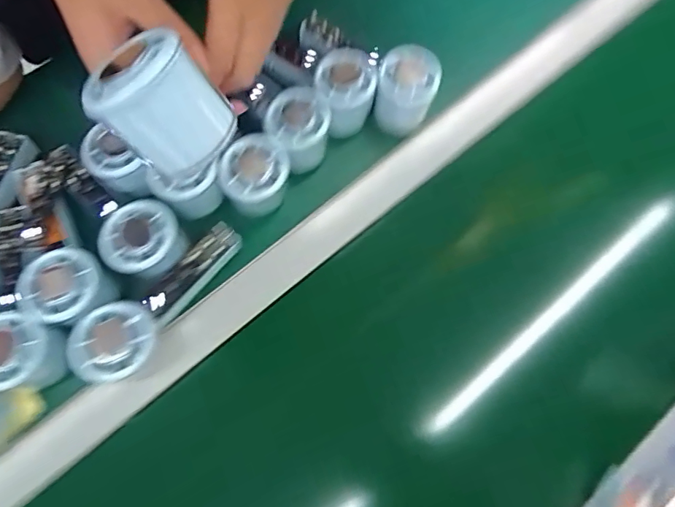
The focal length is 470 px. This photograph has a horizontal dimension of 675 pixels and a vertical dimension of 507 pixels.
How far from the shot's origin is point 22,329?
355mm

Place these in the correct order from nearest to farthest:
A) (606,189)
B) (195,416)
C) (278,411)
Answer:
(195,416) → (278,411) → (606,189)

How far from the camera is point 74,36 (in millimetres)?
267

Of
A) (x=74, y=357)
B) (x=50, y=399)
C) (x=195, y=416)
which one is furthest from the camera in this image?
(x=195, y=416)

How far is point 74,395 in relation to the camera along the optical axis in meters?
0.401

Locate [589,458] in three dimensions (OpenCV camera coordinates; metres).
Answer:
(0.323, 0.260, 0.651)

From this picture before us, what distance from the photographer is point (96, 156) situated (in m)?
0.386

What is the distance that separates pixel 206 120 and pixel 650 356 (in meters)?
0.605

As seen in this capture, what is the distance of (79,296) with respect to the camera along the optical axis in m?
0.363

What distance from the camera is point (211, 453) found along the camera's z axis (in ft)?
2.004

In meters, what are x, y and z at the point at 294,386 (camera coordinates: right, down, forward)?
(-0.065, 0.190, 0.703)

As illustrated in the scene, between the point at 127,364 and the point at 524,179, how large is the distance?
0.905 m

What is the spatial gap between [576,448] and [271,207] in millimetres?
530

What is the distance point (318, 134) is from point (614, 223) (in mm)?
827

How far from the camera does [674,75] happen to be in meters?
1.522

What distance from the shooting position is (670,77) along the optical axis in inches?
59.74

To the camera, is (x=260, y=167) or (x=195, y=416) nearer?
(x=260, y=167)

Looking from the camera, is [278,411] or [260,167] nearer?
[260,167]

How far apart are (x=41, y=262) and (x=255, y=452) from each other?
40.1 cm

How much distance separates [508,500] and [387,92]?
58.4cm

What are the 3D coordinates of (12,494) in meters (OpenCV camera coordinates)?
(-0.365, 0.266, 0.533)

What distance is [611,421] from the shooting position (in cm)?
64.2
